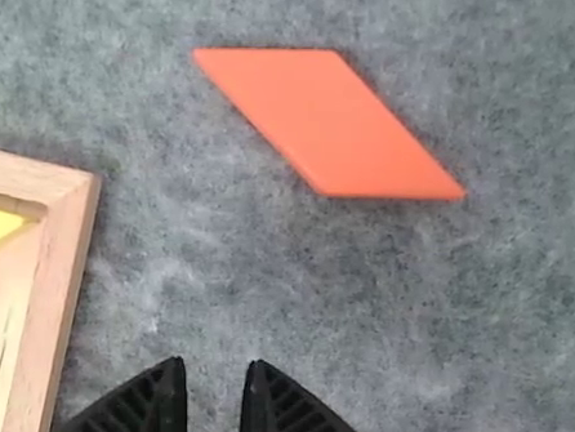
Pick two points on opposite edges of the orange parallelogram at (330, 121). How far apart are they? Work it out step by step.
Real span: about 2.6 cm
Edge pixels: (288, 162), (368, 86)
Span in the image = sqrt((368 - 288)^2 + (162 - 86)^2) = 110 px
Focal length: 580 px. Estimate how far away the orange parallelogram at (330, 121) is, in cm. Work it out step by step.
Depth = focal length * real span / span in the image = 580 * 2.6 / 110 = 13.7 cm
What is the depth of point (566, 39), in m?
0.146
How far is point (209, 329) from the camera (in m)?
0.157
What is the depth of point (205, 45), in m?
0.152
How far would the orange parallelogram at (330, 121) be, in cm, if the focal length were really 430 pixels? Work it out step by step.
Depth = focal length * real span / span in the image = 430 * 2.6 / 110 = 10.2 cm
